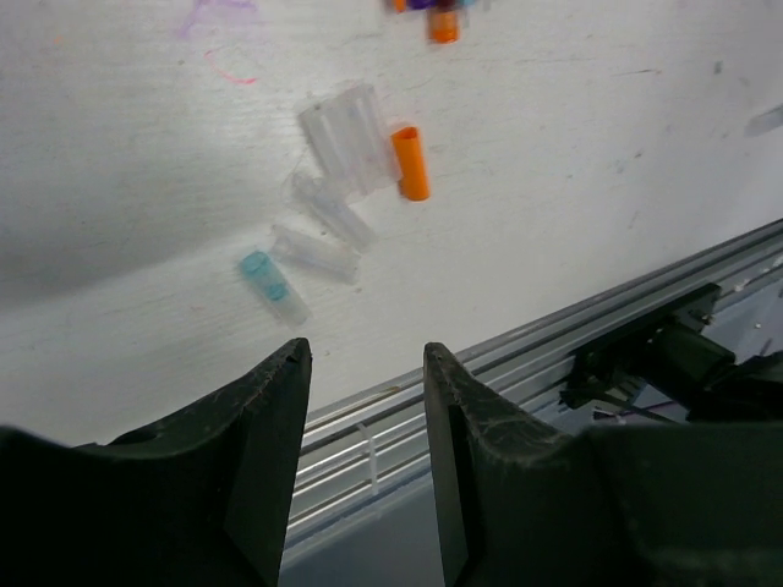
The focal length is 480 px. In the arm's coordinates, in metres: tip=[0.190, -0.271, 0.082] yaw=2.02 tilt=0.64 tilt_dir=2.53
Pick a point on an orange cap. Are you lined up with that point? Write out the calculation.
Orange cap: at (406, 141)
Where the gripper would land if lowered straight down: (277, 259)
Error right in the picture ≈ 0.058 m
Error up in the picture ≈ 0.041 m
Picture right, in the arm's axes = (cos(yaw), sin(yaw)) = (cos(2.02), sin(2.02)) = (-0.434, 0.901)
Picture up, in the arm's axes = (-sin(yaw), cos(yaw)) = (-0.901, -0.434)
Move = error right · picture right + error up · picture up = 0.058 · (-0.434, 0.901) + 0.041 · (-0.901, -0.434) = (-0.062, 0.034) m
New position = tip + move = (0.190, -0.271) + (-0.062, 0.034) = (0.128, -0.237) m
Distance to move = √((-0.062)² + 0.034²) = 0.071 m
Lined up (within 0.02 m)? 0.071 ≥ 0.02, so no
